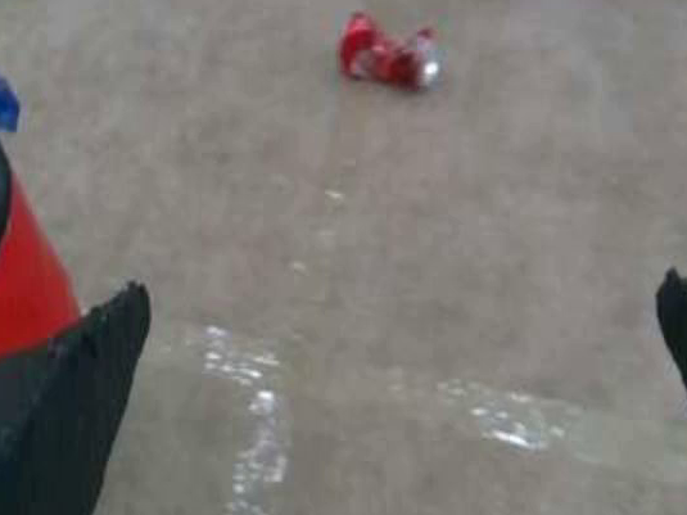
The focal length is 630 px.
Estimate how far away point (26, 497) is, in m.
0.076
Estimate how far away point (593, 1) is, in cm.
88.5
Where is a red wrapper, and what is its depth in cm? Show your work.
Location: (391, 53)
Endpoints: (340, 40), (439, 66)
Apparent span = √((439 − 340)² + (66 − 40)²) = 102 px
Actual span ≈ 12.5 cm
Distance from the camera = focal length × actual span ÷ apparent span = 630 × 12.5 ÷ 102 = 77.2 cm
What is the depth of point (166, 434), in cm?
54.6
